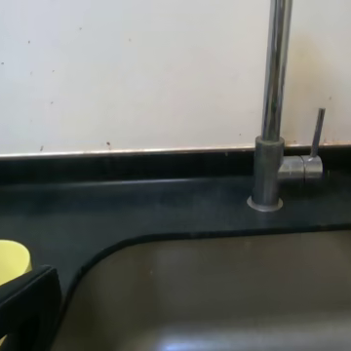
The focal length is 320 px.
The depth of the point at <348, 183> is 0.464 metres.
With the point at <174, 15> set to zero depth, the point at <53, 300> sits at -0.322 metres.
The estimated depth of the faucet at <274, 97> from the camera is 0.361 metres.
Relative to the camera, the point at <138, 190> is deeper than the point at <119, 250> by 0.110 metres.
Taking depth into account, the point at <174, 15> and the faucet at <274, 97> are 0.175 metres apart.
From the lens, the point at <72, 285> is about 0.324 metres away.
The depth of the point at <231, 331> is 0.351 metres.
